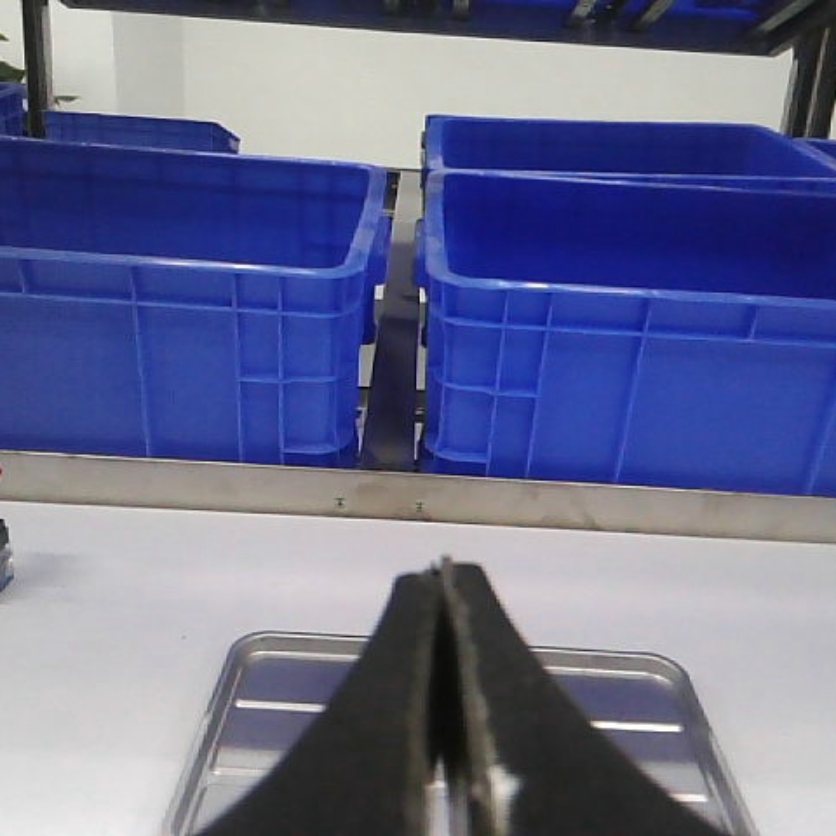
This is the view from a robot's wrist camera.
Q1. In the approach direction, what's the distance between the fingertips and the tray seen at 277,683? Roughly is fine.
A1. about 25 cm

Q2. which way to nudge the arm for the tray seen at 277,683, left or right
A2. left

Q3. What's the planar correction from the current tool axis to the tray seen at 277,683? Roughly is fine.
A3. 8 cm left / 21 cm down

